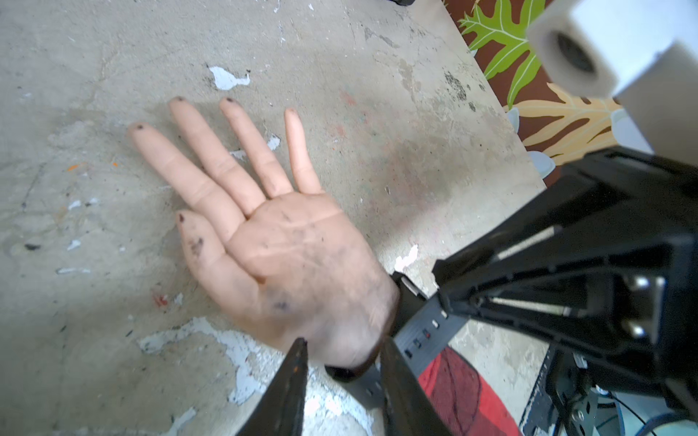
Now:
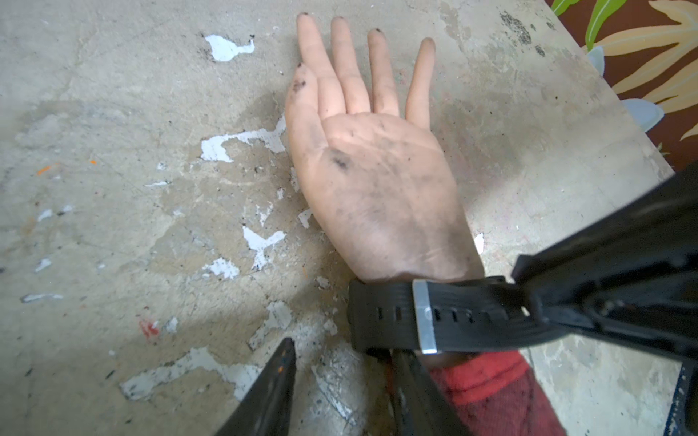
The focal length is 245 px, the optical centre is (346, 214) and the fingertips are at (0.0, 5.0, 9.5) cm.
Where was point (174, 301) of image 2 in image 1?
[181, 280]
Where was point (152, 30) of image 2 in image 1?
[165, 57]
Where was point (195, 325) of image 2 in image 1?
[197, 299]
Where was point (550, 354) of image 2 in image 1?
[459, 337]
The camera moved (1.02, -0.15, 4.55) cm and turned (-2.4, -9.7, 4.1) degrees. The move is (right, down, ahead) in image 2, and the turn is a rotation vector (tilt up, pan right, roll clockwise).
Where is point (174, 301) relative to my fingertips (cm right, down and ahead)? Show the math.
Match in image 1: (181, 280)
Lens distortion: small
With the camera's turn undone = (181, 280) rotated by (2.4, 9.7, -4.1) degrees = (241, 273)
Disparity in x = 241 - 174 = 67 px
Pixels from centre = 241 - 346 = -105 px
Depth = (focal length * move right - pixels from centre * move ahead) / disparity = (245 * 1.02 - (-105) * 4.55) / 67 = (249.9 - (-477.75)) / 67 = 727.65 / 67 = 10.9 cm
Right of the camera: about -7.7 cm
Down from the camera: about 3.6 cm
Offset = (right, down, depth) - fingertips = (-7.7, 3.6, 10.9) - (0.0, 5.0, 9.5) = (-7.7, -1.4, 1.4) cm
Between the fingers? no
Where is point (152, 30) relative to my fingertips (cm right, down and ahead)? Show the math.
Match in image 1: (165, 57)
Lens distortion: small
With the camera's turn undone = (165, 57) rotated by (2.4, 9.7, -4.1) degrees = (209, 71)
Disparity in x = 209 - 152 = 57 px
Pixels from centre = 209 - 346 = -137 px
Depth = (focal length * move right - pixels from centre * move ahead) / disparity = (245 * 1.02 - (-137) * 4.55) / 57 = (249.9 - (-623.35)) / 57 = 873.25 / 57 = 15.3 cm
Right of the camera: about -12.2 cm
Down from the camera: about -10.8 cm
Offset = (right, down, depth) - fingertips = (-12.2, -10.8, 15.3) - (0.0, 5.0, 9.5) = (-12.2, -15.8, 5.8) cm
Between the fingers? no
